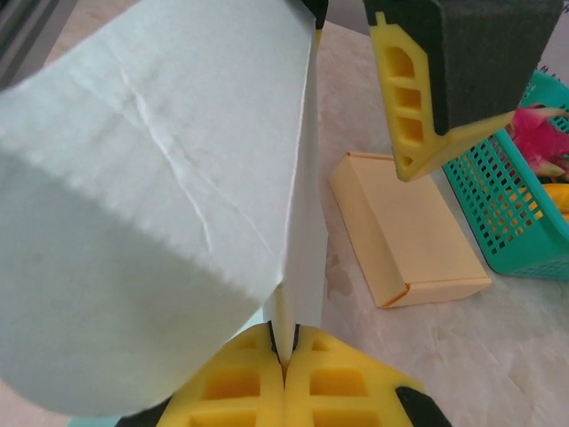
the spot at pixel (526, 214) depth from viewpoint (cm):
33.6
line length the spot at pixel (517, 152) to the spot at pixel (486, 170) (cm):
4.9
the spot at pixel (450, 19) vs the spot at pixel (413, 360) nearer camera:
spot at pixel (450, 19)
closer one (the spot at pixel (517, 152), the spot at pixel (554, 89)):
spot at pixel (517, 152)
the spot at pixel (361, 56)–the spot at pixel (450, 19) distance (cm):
56.8
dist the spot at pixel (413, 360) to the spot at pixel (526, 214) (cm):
18.3
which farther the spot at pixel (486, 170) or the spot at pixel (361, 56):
spot at pixel (361, 56)
